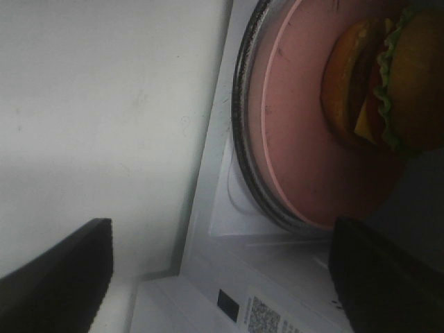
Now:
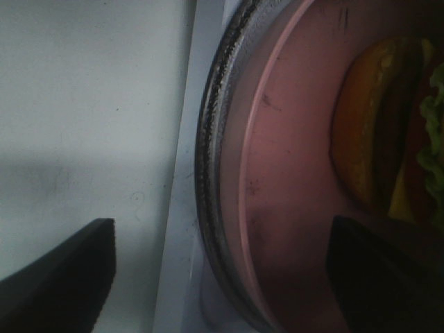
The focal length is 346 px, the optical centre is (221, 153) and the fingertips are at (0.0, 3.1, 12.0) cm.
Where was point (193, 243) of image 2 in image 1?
[226, 142]
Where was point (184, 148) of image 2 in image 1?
[222, 84]
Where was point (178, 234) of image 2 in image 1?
[215, 140]
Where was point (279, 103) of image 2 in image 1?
[288, 56]
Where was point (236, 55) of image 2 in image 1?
[263, 20]
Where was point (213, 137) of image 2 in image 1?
[245, 72]
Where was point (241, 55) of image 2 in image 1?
[266, 21]
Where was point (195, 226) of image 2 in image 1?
[229, 131]
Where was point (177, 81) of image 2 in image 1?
[218, 40]
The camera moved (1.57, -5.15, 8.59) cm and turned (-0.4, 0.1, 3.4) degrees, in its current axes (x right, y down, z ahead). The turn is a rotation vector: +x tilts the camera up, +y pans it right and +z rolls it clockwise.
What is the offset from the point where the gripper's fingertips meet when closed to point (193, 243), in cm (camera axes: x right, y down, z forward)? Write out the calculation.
Match in image 1: (226, 142)
Lens distortion: small
With the camera's turn undone = (226, 142) rotated by (0.4, -0.1, -3.4) degrees = (225, 139)
Disparity in y = 139 − 243 = -104 px
Pixels from centre = 139 − 153 = -14 px
Depth = (focal length × move down − pixels from centre × move ahead) ÷ disparity = (346 × (-5.15) − (-14) × 8.59) ÷ (-104) = (-1781.9 − (-120.26)) ÷ (-104) = -1661.64 ÷ (-104) = 16.0 cm
Right of the camera = (x − centre x) × depth ÷ focal length = (193 − 221) × 16.0 ÷ 346 = -1.3 cm
Down from the camera = (y − centre y) × depth ÷ focal length = (243 − 153) × 16.0 ÷ 346 = 4.2 cm
Offset = (right, down, depth) − fingertips = (-1.3, 4.2, 16.0) − (0.0, 3.1, 12.0) = (-1.3, 1.1, 4.0) cm
Is that point where the fingertips would close? no
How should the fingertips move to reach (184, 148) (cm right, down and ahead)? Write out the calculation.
Match in image 1: (222, 84)
Lens distortion: small
With the camera's turn undone = (222, 84) rotated by (0.4, -0.1, -3.4) degrees = (217, 82)
Disparity in y = 82 − 148 = -66 px
Pixels from centre = 82 − 153 = -71 px
Depth = (focal length × move down − pixels from centre × move ahead) ÷ disparity = (346 × (-5.15) − (-71) × 8.59) ÷ (-66) = (-1781.9 − (-609.89)) ÷ (-66) = -1172.01 ÷ (-66) = 17.8 cm
Right of the camera = (x − centre x) × depth ÷ focal length = (184 − 221) × 17.8 ÷ 346 = -1.9 cm
Down from the camera = (y − centre y) × depth ÷ focal length = (148 − 153) × 17.8 ÷ 346 = -0.3 cm
Offset = (right, down, depth) − fingertips = (-1.9, -0.3, 17.8) − (0.0, 3.1, 12.0) = (-1.9, -3.4, 5.8) cm
Is that point where the fingertips would close? no
